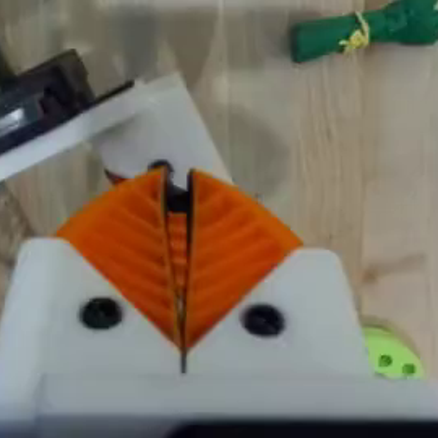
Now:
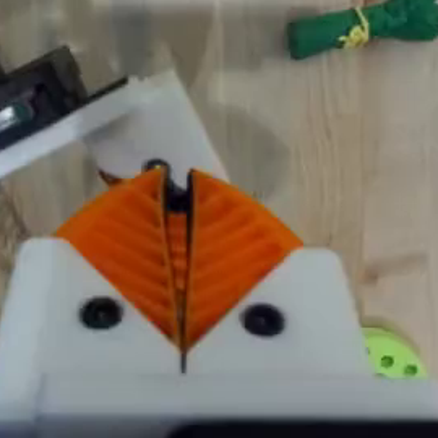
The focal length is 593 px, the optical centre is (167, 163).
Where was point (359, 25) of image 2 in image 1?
[359, 29]
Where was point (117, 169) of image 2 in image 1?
[122, 169]
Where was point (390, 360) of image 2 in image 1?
[388, 360]
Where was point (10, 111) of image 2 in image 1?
[20, 112]
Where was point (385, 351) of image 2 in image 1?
[383, 350]
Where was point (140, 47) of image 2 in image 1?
[144, 48]
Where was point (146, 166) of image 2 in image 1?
[151, 166]
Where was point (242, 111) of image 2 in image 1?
[244, 112]
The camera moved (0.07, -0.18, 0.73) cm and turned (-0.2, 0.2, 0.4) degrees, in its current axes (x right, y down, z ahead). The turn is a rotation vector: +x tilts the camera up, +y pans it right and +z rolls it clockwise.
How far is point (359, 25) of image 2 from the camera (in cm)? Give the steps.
In image 1: (359, 29)
Lens distortion: small
Without the rotation = (359, 29) rotated by (0.2, -0.2, -0.4) degrees = (356, 26)
Parallax in x = 356 − 359 = -3 px, too small to triangulate
Depth by eye ≈ 36.3 cm
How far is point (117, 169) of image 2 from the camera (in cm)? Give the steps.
In image 1: (122, 169)
Lens distortion: small
Without the rotation = (122, 169) rotated by (0.2, -0.2, -0.4) degrees = (120, 167)
Parallax in x = 120 − 117 = 3 px, too small to triangulate
Depth by eye ≈ 21.3 cm
